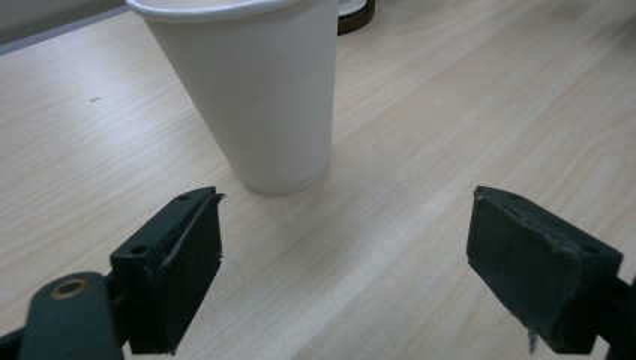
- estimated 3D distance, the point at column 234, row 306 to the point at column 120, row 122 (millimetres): 188
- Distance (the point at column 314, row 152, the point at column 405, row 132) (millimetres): 73
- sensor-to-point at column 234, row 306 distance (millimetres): 150
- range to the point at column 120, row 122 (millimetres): 254
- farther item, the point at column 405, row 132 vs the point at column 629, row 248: point at column 405, row 132
